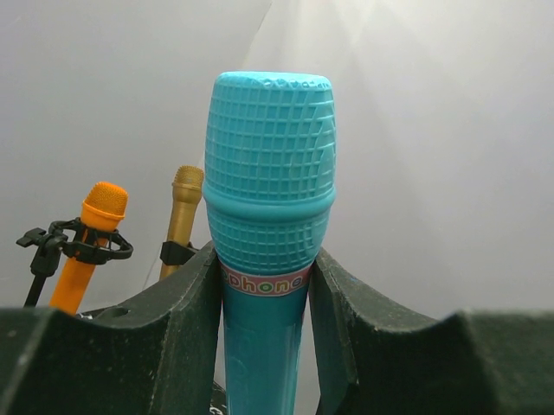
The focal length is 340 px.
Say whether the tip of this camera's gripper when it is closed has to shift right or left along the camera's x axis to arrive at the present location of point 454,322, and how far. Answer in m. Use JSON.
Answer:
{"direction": "right", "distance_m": 0.020}

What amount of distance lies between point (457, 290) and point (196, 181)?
17.53 inches

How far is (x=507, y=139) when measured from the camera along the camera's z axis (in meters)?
0.512

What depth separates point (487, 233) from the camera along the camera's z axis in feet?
1.710

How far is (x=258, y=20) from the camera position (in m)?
0.768

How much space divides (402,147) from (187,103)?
445 mm

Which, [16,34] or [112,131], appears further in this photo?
[112,131]

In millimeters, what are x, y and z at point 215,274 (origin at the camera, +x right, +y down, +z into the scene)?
(-17, 20, 104)

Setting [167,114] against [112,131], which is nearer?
[112,131]

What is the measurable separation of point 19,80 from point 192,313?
548 mm

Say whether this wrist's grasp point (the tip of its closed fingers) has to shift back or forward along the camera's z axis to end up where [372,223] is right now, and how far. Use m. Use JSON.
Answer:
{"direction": "forward", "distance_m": 0.458}

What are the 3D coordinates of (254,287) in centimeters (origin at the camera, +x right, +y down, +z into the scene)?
(-0.5, 2.6, 11.4)

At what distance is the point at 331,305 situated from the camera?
81 millimetres

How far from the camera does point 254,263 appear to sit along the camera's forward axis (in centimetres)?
10.9

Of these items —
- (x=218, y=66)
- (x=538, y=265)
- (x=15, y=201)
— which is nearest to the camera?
(x=538, y=265)

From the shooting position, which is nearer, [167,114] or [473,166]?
[473,166]

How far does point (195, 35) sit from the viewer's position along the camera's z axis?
660 millimetres

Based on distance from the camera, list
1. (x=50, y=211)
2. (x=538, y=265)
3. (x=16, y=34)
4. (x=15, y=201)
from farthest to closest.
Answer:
(x=50, y=211) → (x=15, y=201) → (x=538, y=265) → (x=16, y=34)

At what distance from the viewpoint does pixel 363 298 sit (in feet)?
0.281

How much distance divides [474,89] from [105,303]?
863 millimetres

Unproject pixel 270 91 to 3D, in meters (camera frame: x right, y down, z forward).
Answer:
(0.000, -0.031, 0.089)

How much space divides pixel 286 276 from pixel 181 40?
0.654 m

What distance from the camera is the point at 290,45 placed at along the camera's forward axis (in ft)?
2.328

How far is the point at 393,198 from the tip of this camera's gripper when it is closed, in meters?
0.494

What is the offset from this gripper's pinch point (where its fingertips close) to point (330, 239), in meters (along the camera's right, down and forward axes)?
(0.115, 0.038, 0.495)

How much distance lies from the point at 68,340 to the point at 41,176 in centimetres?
62.3

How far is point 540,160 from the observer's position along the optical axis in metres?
0.492
